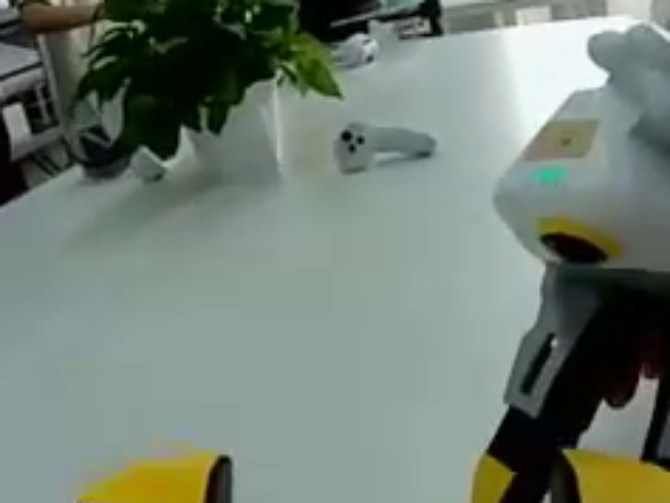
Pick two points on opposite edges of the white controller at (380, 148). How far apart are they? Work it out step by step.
Physical size ≈ 12.6 cm
Endpoints: (335, 148), (433, 148)
Size in the image = 433 − 335 = 98 px
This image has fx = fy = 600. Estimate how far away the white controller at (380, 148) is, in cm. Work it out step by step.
Depth = focal length × physical size ÷ size in the image = 600 × 12.6 ÷ 98 = 77.1 cm
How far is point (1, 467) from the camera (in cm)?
30.2
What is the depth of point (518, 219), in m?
0.185
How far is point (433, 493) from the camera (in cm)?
26.4
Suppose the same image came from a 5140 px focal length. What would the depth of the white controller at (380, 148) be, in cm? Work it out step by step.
Depth = focal length × physical size ÷ size in the image = 5140 × 12.6 ÷ 98 = 660.9 cm
